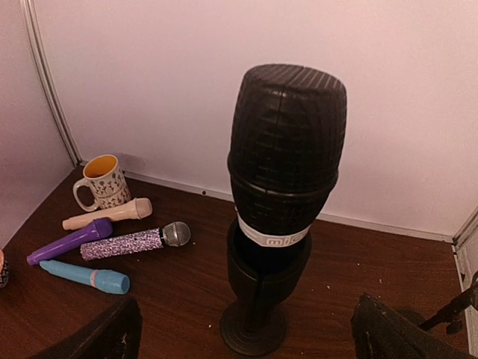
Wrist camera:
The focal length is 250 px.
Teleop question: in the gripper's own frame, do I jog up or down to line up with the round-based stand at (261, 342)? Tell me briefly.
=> Go down.
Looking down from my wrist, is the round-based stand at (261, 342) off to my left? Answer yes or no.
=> no
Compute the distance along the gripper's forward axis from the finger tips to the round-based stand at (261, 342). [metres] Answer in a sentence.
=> The approach-axis offset between the TCP and the round-based stand at (261, 342) is 0.15 metres.
